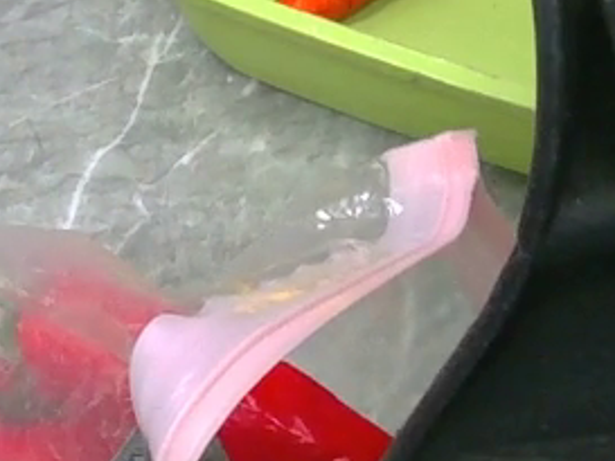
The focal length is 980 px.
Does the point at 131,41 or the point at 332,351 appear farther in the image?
the point at 131,41

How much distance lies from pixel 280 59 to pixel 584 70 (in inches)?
10.81

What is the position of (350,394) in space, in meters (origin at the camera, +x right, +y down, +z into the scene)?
(0.016, 0.064, 0.379)

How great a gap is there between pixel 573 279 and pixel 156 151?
296 millimetres

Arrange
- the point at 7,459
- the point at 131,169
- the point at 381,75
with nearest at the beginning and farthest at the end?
the point at 7,459
the point at 381,75
the point at 131,169

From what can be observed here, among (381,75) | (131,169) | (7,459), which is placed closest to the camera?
(7,459)

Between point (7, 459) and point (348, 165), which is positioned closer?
point (7, 459)

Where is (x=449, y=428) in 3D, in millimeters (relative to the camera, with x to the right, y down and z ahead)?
(24, 34, 166)

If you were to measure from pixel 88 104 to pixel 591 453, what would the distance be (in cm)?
32.2

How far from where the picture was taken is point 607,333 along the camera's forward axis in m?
0.147

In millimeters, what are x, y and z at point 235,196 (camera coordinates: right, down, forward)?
(-31, -14, 413)

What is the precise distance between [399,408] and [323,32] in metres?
0.144

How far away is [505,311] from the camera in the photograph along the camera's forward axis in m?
0.150

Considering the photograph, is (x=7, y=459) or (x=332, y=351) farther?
(x=332, y=351)

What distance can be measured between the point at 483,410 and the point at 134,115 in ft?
0.972

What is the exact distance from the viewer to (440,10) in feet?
1.499

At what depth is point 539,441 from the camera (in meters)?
0.158

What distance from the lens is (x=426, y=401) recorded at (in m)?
0.165

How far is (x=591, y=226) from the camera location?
137 millimetres

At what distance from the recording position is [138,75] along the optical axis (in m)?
0.436

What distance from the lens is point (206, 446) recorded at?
0.403 feet

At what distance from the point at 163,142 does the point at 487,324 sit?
0.289m

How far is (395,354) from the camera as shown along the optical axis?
388mm
